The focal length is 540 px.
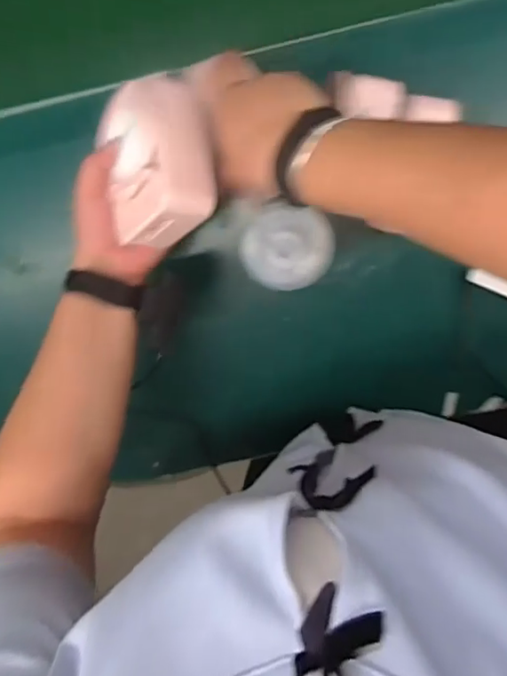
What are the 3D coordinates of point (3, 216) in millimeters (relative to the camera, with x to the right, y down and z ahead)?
(-556, -281, 1198)

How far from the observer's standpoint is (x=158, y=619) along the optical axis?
11.00 inches

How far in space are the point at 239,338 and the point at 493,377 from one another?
0.28m

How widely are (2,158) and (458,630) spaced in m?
1.19

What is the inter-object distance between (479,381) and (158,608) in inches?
17.30

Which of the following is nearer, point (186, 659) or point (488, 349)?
point (186, 659)

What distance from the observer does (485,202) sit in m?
0.26

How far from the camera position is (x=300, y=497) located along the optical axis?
305mm

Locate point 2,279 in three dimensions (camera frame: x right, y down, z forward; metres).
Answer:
(-0.553, -0.141, 1.214)

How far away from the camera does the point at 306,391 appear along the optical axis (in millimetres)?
629

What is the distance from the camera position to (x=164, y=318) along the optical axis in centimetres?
61.9

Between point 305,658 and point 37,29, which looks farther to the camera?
point 37,29

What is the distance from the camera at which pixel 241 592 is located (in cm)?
27.4

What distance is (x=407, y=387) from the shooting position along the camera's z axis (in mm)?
615

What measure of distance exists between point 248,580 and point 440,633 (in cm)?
8.9

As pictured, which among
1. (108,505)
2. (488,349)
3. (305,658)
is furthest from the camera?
(108,505)

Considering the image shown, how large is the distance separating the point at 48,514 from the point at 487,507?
0.31 meters

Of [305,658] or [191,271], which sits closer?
[305,658]

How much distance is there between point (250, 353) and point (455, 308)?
0.23m

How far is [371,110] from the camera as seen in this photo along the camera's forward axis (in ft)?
1.44

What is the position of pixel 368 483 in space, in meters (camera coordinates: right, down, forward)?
(0.066, 0.078, 0.317)

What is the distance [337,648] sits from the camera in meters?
0.23

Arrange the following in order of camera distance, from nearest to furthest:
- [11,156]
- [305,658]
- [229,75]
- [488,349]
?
[305,658]
[229,75]
[488,349]
[11,156]
